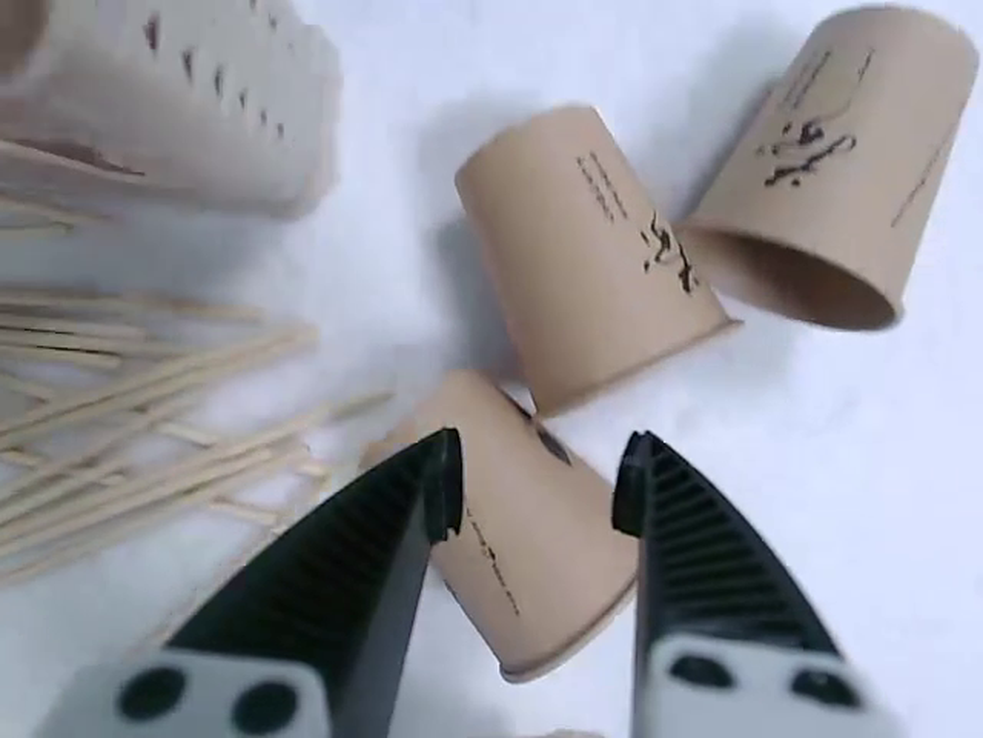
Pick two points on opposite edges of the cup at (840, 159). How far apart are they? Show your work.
True size ≈ 6.0 cm
Edges: (748, 131), (937, 189)
Apparent size = √((937 − 748)² + (189 − 131)²) = 198 px
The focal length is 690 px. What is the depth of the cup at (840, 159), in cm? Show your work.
Depth = focal length × true size / apparent size = 690 × 6.0 / 198 = 20.9 cm
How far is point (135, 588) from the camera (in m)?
0.282
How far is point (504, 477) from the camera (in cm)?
21.8
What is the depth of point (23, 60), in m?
0.113
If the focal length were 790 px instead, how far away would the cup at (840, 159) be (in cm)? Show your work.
Depth = focal length × true size / apparent size = 790 × 6.0 / 198 = 23.9 cm
